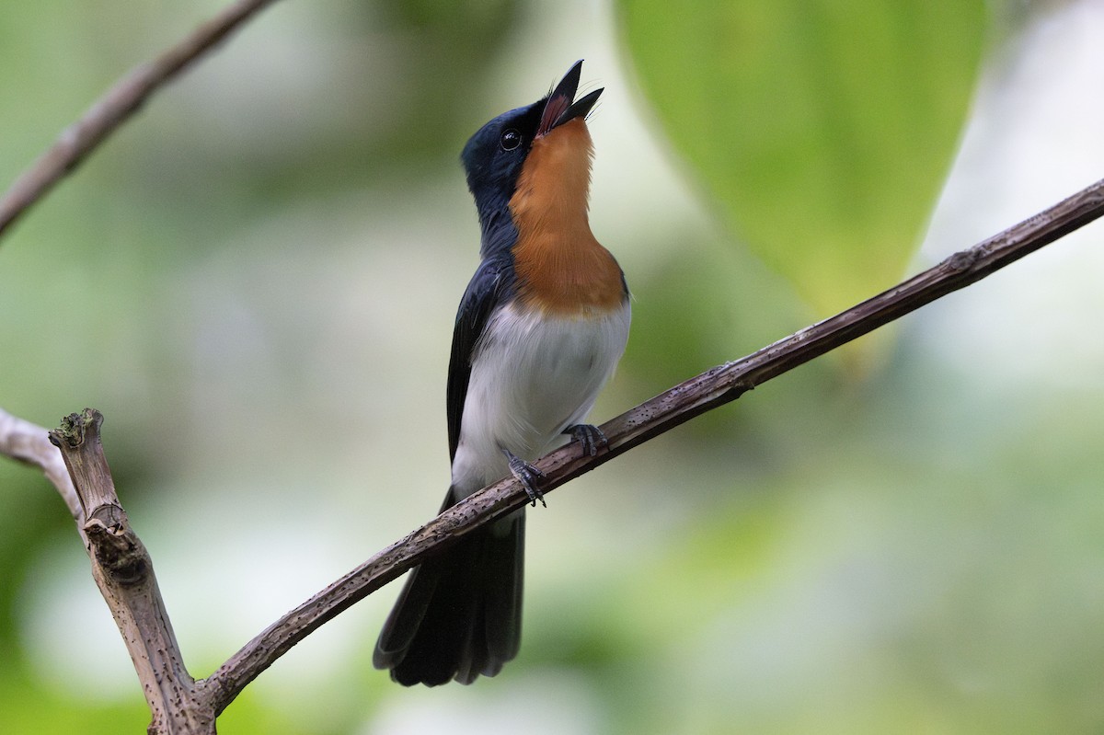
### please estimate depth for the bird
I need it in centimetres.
32.6 cm.

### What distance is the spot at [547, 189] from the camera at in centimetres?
32.9 cm.

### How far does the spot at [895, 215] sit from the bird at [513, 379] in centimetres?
14.3 cm.

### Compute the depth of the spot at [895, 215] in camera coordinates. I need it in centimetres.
19.4 cm.

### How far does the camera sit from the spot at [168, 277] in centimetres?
39.7 cm.

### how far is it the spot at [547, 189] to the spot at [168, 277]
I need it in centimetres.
12.0 cm.

